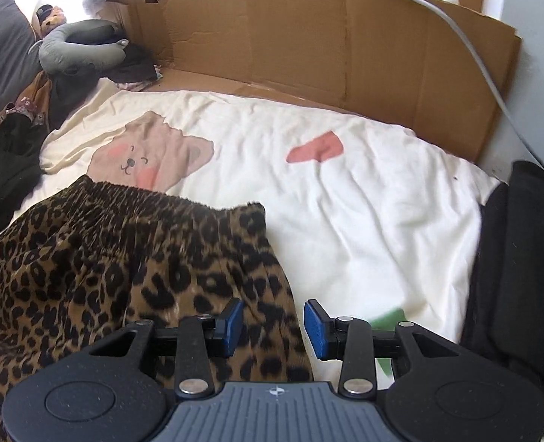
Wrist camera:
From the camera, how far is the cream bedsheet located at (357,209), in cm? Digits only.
27.2
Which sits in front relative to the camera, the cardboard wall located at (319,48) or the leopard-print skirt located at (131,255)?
leopard-print skirt
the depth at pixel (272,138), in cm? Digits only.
36.3
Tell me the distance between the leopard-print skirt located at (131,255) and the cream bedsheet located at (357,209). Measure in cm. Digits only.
22.2
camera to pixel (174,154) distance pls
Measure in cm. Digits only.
35.4
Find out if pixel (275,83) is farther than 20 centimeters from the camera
Yes
